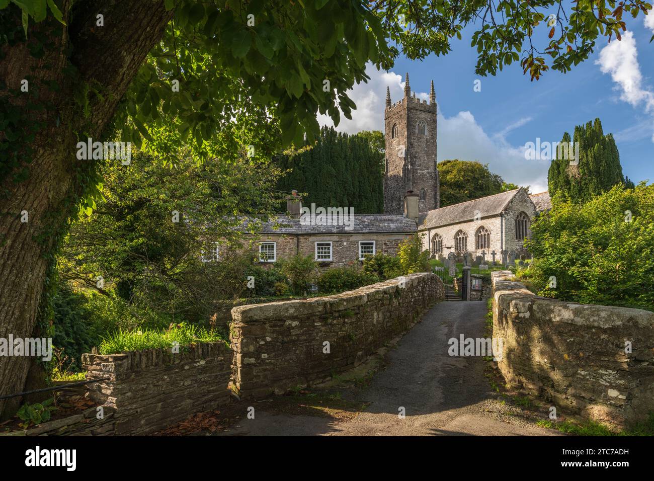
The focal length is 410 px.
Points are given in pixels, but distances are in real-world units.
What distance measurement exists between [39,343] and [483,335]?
9519 mm

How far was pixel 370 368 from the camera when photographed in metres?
7.75

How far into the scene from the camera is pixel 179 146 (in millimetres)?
8703

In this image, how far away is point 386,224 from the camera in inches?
1085

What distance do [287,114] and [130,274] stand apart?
32.6ft

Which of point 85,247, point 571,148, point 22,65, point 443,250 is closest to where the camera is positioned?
point 22,65

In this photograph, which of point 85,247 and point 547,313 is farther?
point 85,247

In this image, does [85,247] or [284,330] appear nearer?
[284,330]

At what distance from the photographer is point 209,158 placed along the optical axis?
14570mm

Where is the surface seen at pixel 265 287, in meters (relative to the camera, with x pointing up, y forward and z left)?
(-2.16, 18.89, 2.83)

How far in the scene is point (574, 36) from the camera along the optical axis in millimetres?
6566

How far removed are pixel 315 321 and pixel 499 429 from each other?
306 centimetres

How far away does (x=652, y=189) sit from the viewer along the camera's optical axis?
28.0 m

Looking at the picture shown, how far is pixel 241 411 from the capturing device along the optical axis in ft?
18.5

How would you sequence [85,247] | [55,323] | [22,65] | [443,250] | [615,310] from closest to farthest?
1. [22,65]
2. [615,310]
3. [55,323]
4. [85,247]
5. [443,250]

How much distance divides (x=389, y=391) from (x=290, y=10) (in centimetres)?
561

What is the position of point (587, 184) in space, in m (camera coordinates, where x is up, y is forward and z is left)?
(5.66, 41.56, -26.29)

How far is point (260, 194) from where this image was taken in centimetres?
1589

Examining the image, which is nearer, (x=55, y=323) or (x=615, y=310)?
(x=615, y=310)

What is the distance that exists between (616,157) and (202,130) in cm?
4827

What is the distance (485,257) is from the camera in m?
42.7

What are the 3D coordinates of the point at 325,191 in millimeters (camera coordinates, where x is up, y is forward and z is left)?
(6029, 50594, 155)
